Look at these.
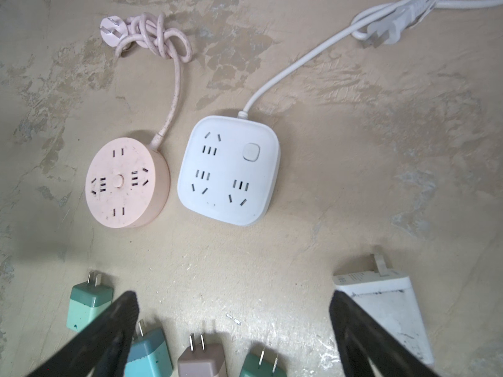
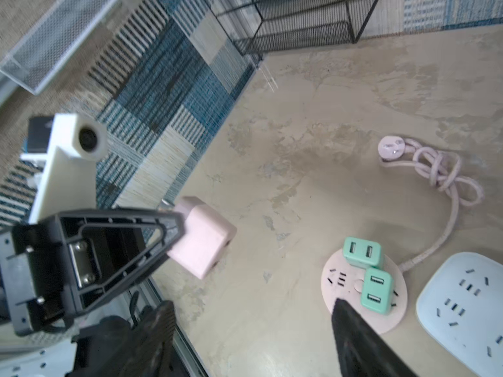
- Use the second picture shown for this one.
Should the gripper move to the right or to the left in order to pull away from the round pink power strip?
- Left.
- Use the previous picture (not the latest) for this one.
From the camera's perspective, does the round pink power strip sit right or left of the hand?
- Left.
